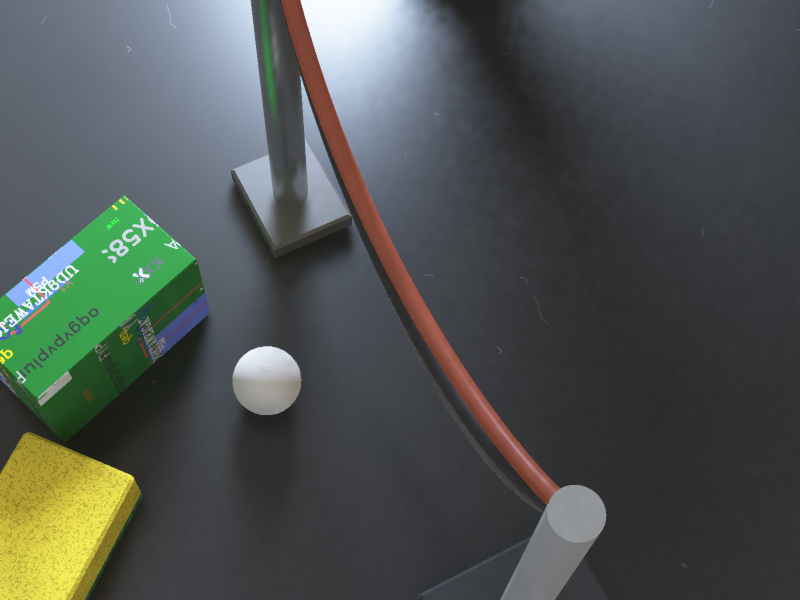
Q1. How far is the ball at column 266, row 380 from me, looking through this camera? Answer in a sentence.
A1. It's about 29.8 inches away.

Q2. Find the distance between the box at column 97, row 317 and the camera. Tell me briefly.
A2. Somewhere near 28.9 inches.

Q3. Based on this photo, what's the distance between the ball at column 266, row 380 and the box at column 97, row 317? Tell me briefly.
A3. approx 4.2 inches

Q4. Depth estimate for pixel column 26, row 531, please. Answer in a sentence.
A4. That's 28.3 inches.

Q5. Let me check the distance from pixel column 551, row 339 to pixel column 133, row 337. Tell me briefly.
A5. Just about 10.6 inches.

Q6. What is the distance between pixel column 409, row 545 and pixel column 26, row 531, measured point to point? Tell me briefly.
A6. Straight line: 8.9 inches.

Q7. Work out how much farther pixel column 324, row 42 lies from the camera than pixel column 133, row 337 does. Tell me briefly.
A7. About 6.4 inches further away.

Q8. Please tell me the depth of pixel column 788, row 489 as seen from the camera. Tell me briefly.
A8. About 30.8 inches from the camera.

